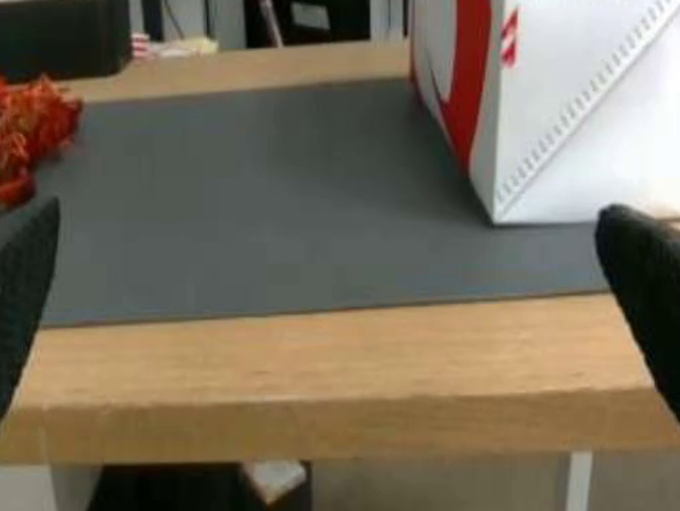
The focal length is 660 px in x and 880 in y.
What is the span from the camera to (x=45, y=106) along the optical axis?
1.769ft

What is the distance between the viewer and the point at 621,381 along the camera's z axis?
0.247 metres

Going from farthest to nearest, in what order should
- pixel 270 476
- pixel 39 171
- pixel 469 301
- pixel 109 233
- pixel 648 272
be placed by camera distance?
pixel 270 476
pixel 39 171
pixel 109 233
pixel 469 301
pixel 648 272

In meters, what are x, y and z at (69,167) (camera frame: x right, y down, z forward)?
(-0.213, -0.052, 0.489)

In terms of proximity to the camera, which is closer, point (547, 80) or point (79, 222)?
point (547, 80)

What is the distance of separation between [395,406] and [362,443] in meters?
0.017

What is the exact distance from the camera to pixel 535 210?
1.179 ft

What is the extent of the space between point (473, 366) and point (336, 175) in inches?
7.96

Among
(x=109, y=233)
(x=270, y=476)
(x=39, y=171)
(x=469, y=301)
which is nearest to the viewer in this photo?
(x=469, y=301)

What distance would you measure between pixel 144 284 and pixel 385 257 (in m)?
0.123

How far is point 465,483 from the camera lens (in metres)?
1.446

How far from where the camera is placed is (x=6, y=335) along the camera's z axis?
10.0cm

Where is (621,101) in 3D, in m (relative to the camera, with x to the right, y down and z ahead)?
(0.143, -0.060, 0.347)

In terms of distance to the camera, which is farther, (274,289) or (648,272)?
(274,289)

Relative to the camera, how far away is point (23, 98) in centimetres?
54.6

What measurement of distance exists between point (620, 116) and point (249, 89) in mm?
406

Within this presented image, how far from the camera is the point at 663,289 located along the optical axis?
109mm

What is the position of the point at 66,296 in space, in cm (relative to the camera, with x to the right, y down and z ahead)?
(-13.9, 1.5, 31.8)

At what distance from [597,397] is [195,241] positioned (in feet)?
0.706

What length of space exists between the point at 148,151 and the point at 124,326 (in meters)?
0.239

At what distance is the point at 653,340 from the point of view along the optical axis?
0.372 ft

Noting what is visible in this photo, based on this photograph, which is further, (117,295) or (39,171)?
(39,171)

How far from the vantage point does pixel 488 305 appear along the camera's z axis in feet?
0.971
